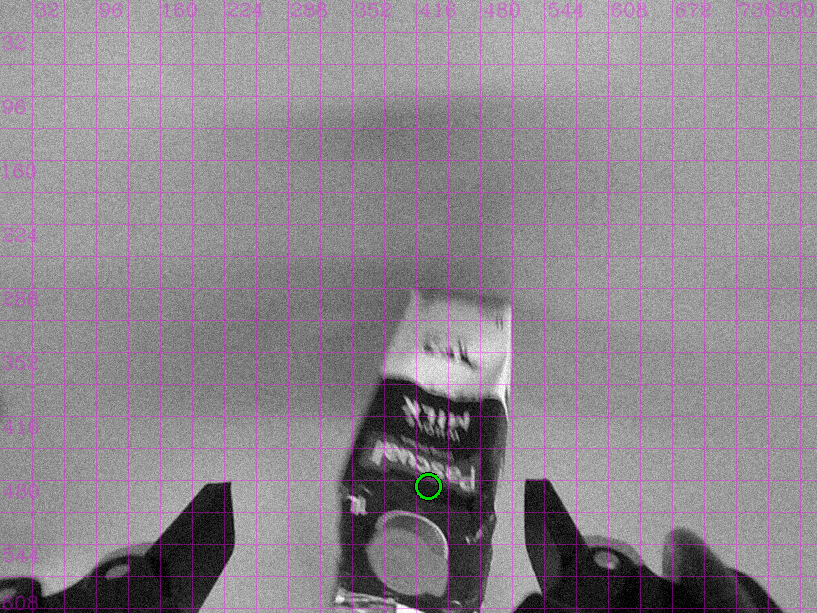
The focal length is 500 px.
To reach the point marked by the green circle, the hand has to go right.
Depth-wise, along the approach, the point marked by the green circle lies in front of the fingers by six centimetres.
